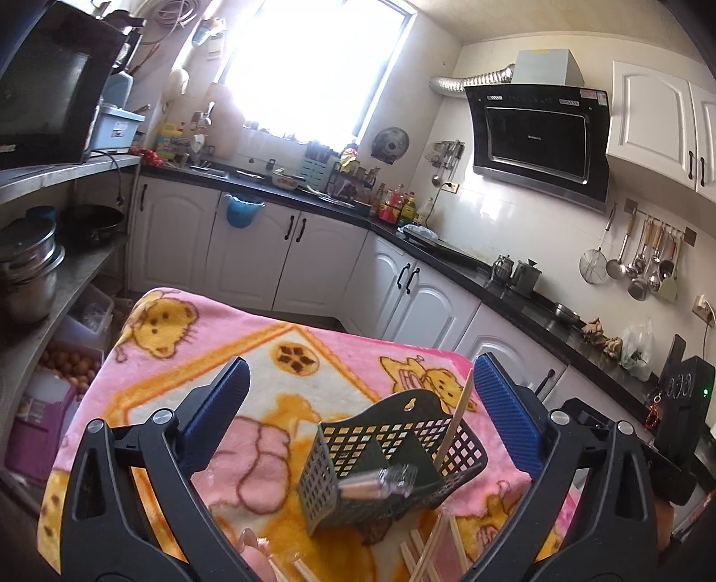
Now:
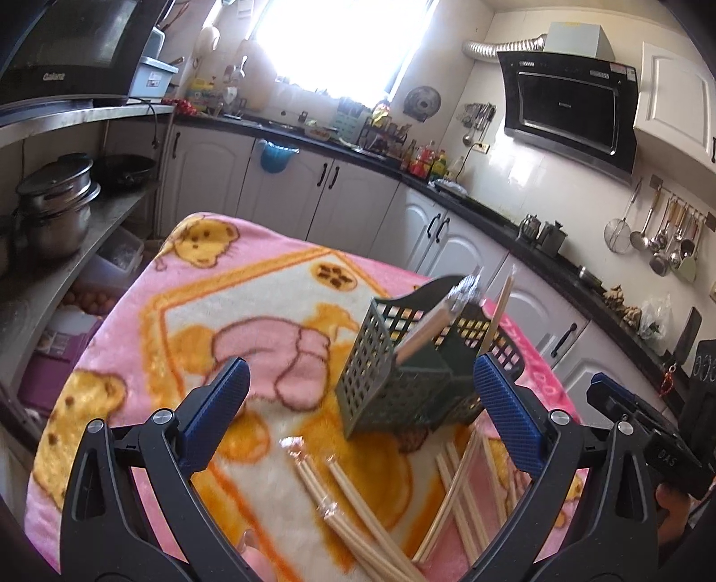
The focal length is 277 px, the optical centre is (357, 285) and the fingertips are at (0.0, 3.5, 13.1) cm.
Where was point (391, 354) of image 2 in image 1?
[335, 489]
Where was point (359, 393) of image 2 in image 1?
[318, 499]
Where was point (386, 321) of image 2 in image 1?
[334, 447]
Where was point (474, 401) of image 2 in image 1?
[440, 488]
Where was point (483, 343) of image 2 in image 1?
[444, 439]
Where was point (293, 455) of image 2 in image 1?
[259, 555]
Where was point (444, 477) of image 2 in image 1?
[408, 563]
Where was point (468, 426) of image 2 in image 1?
[434, 510]
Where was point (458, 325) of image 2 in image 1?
[415, 428]
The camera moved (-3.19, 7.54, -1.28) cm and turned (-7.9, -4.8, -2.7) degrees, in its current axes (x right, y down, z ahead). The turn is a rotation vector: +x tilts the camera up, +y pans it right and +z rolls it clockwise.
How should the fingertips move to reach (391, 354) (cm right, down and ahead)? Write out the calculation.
In image 1: (335, 489)
Lens distortion: too large to triangulate
Estimated depth ≈ 19.4 cm
Right of the camera ≈ 2.5 cm
Down from the camera ≈ 5.0 cm
Offset = (right, down, depth) − fingertips = (2.5, 5.0, 19.4) − (0.0, 3.5, 13.1) = (2.5, 1.5, 6.3) cm
Between the fingers? no
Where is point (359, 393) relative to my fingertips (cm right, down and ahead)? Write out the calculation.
In image 1: (318, 499)
Lens distortion: too large to triangulate
Estimated depth ≈ 23.4 cm
Right of the camera ≈ 0.2 cm
Down from the camera ≈ 9.7 cm
Offset = (right, down, depth) − fingertips = (0.2, 9.7, 23.4) − (0.0, 3.5, 13.1) = (0.2, 6.2, 10.3) cm
Between the fingers? no
